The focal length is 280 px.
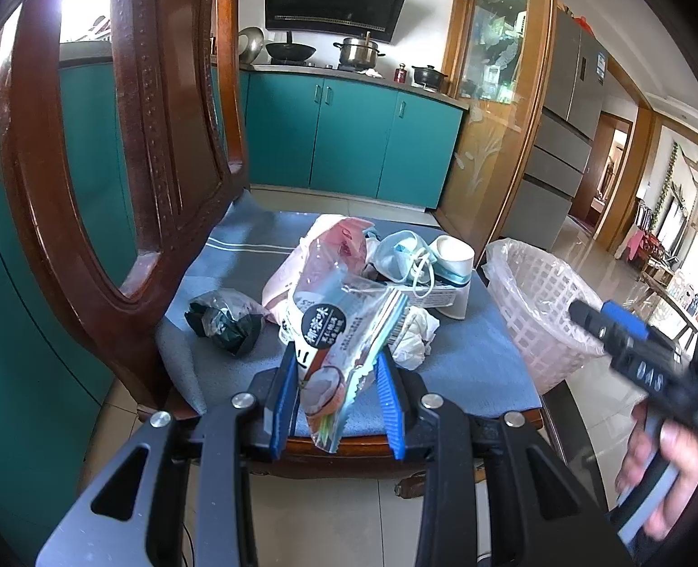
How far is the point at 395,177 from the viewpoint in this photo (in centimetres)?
161.3

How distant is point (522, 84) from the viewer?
828mm

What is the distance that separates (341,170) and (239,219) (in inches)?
50.28

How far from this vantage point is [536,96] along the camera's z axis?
2.485 ft

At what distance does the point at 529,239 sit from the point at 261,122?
194.5 centimetres

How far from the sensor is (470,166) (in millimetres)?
1362

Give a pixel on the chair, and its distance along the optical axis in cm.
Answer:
[153,215], 18.4 cm

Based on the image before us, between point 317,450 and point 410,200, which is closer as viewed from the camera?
point 317,450

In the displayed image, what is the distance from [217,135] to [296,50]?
1473 mm

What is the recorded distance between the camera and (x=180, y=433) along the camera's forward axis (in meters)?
0.062

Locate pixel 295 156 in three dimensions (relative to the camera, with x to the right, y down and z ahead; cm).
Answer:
(-30.8, -74.5, 148.4)

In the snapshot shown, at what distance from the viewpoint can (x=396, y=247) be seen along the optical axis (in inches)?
11.07

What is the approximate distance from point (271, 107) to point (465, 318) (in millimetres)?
1506

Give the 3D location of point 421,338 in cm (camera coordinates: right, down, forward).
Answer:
(6.9, 5.3, 25.5)

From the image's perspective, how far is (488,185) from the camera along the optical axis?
118.9 centimetres

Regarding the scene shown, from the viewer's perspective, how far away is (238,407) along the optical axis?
7.1cm

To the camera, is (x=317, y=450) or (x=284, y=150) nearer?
(x=317, y=450)

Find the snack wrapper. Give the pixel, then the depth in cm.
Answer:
[334, 351], 11.1 cm

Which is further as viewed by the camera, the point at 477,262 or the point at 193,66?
the point at 477,262
